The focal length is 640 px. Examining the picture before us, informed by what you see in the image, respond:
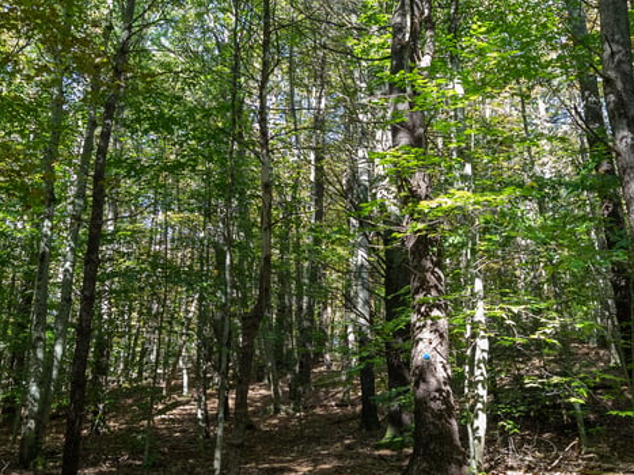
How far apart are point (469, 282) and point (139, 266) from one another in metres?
5.68

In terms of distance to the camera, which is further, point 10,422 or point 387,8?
point 10,422

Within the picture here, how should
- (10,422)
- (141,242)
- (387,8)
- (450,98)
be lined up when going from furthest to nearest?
1. (141,242)
2. (10,422)
3. (387,8)
4. (450,98)

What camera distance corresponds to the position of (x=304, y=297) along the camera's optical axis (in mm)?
18321

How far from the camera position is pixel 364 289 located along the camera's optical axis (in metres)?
14.9

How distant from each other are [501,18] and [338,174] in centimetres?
813

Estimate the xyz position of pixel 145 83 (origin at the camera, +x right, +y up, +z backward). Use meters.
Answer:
(-2.66, 2.42, -9.81)

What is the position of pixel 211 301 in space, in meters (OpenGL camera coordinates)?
(-1.96, -1.16, -11.90)

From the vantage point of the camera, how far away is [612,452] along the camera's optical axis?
9.05 metres

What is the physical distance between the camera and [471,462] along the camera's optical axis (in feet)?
27.3

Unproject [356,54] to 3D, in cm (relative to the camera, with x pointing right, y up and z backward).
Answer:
(78, 366, -1254)

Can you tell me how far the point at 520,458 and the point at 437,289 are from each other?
2494mm

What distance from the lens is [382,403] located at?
1102cm

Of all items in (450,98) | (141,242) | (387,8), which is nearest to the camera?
(450,98)

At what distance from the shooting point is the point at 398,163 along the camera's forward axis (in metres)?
8.24

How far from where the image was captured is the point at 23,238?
13.6m

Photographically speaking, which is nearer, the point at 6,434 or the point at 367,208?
the point at 367,208

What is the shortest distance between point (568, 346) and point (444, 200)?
3789 mm

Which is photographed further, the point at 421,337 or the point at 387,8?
the point at 387,8

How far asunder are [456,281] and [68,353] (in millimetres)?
10527

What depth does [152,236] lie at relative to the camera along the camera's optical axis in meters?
19.5

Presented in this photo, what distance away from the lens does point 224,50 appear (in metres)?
10.5

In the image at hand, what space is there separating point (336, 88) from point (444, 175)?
1026 centimetres
